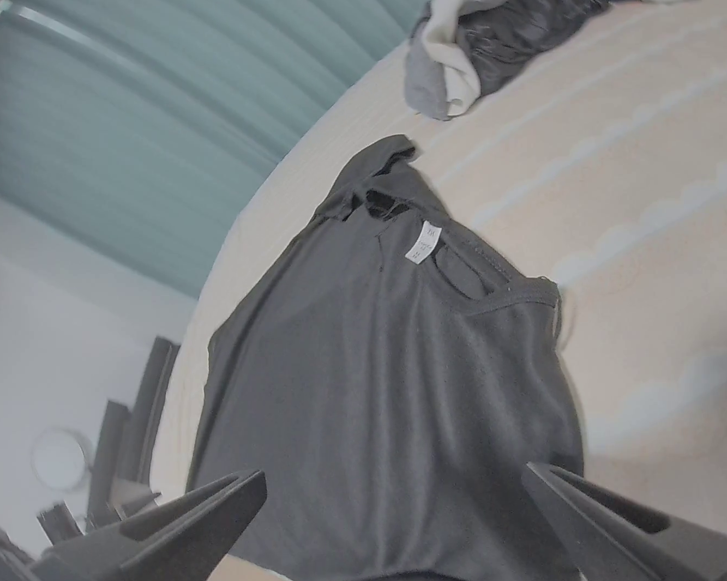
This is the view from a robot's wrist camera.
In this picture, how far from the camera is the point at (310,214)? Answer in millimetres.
477
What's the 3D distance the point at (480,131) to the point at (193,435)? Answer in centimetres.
66
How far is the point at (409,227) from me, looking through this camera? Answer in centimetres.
24
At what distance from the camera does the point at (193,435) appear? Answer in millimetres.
470
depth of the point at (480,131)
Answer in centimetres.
24
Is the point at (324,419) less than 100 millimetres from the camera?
no
